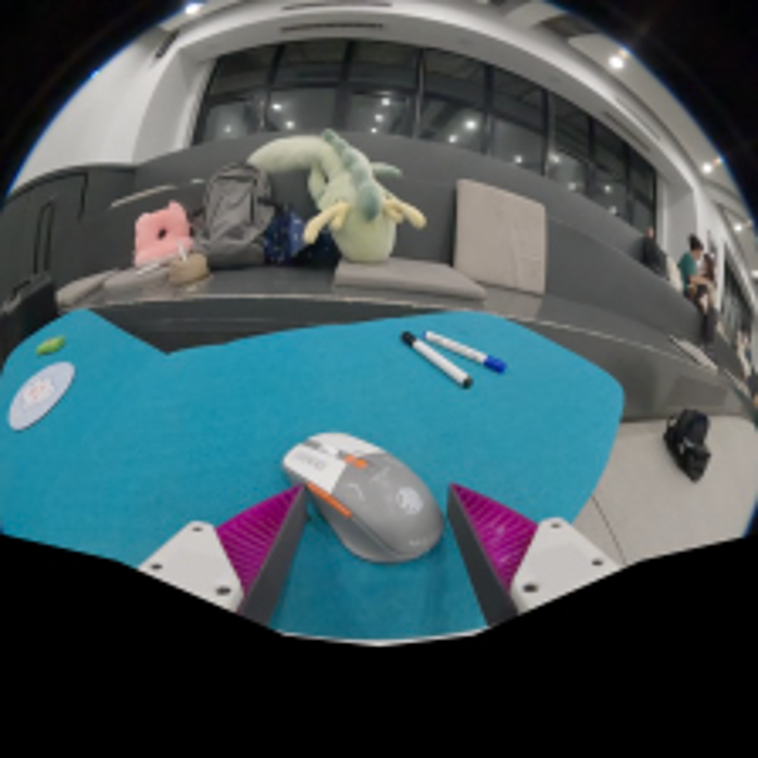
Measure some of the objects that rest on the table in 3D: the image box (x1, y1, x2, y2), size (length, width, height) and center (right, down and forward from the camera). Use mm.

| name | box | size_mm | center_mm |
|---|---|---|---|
| gray computer mouse | [284, 433, 443, 562] | [109, 53, 45] | [-12, 78, 182] |

